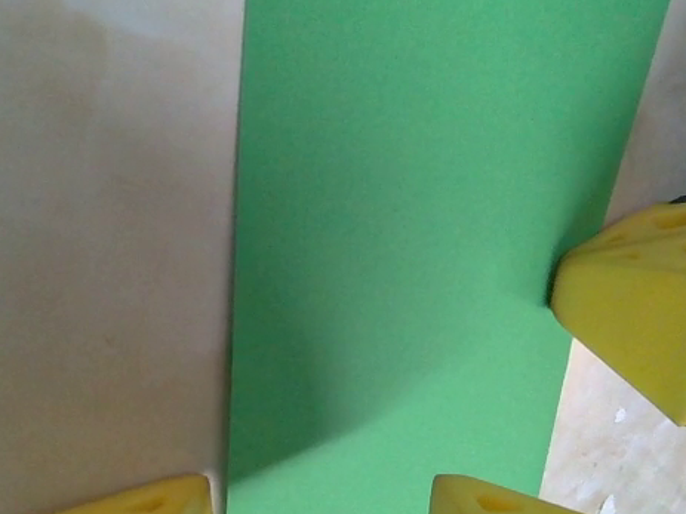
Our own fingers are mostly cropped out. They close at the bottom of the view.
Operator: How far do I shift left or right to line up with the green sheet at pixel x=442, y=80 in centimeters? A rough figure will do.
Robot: right by 2
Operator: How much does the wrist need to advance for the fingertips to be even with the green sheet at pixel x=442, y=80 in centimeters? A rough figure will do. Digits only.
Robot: 3
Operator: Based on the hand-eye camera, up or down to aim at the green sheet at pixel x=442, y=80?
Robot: up
